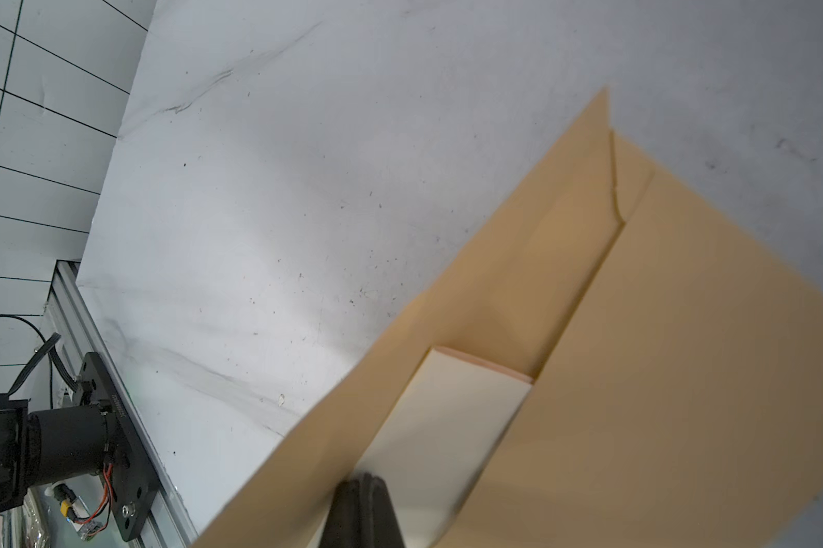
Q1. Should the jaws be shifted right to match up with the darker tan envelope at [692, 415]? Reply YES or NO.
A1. YES

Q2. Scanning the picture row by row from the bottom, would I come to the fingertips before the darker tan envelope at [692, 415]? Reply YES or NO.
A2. YES

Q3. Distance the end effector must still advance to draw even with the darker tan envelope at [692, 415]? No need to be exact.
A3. 3 cm

